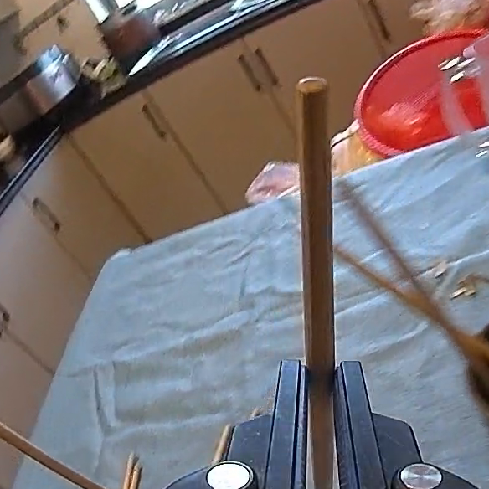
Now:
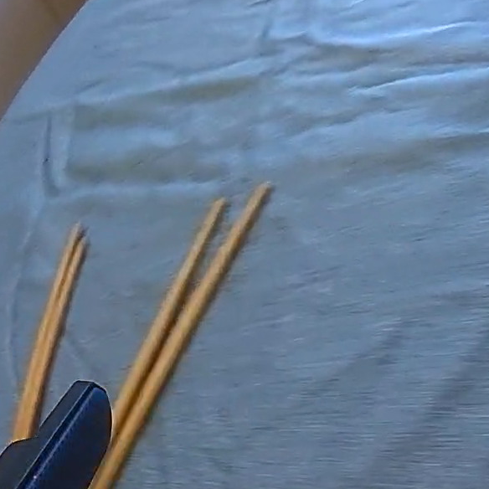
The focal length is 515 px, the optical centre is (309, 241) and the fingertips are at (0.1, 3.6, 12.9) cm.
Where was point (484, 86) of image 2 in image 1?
[398, 303]
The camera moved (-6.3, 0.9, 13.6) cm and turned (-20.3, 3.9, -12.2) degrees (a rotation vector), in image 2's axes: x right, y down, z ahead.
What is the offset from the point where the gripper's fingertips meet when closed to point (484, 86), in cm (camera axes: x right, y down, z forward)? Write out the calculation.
Match in image 1: (398, 303)
Lens distortion: too large to triangulate
Depth ≈ 31.8 cm
Right of the camera ≈ 11.7 cm
Down from the camera ≈ -10.4 cm
Offset = (right, down, depth) - fingertips = (11.7, -10.4, 31.8) - (0.1, 3.6, 12.9) = (11.6, -14.0, 18.9) cm
Is that point where the fingertips would close? no
